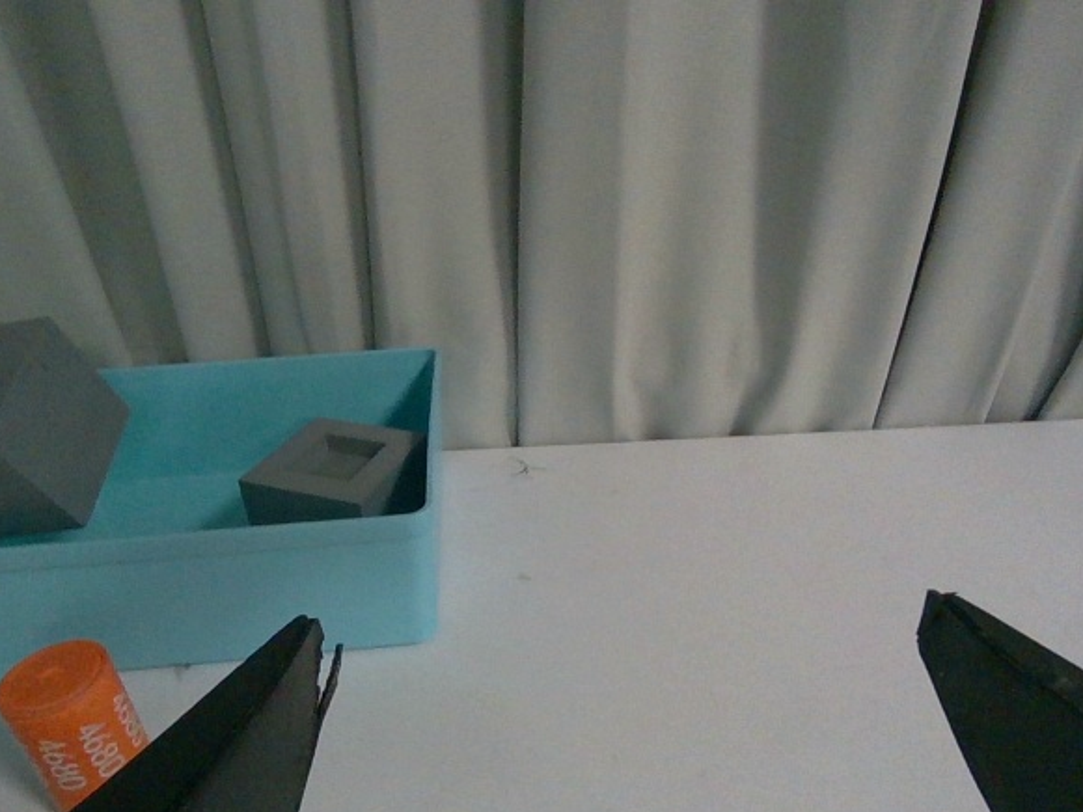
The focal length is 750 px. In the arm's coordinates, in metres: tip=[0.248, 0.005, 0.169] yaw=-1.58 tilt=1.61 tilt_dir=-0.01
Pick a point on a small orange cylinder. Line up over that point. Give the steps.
Small orange cylinder: at (66, 703)
Spot straight below the gripper: below the picture
Gap right in the picture ~ -0.218 m
Gap up in the picture ~ 0.156 m
Picture right, in the arm's axes = (cos(yaw), sin(yaw)) = (cos(-1.58), sin(-1.58)) = (-0.009, -1.000)
Picture up, in the arm's axes = (-sin(yaw), cos(yaw)) = (1.000, -0.009)
Move = gap right * picture right + gap up * picture up = -0.218 * (-0.009, -1.000) + 0.156 * (1.000, -0.009) = (0.158, 0.217) m
Target = tip + move = (0.248, 0.005) + (0.158, 0.217) = (0.406, 0.222) m
Length of the move = sqrt(0.158**2 + 0.217**2) = 0.268 m
Lined up to begin with (within 0.02 m)? 0.268 >= 0.02, so no
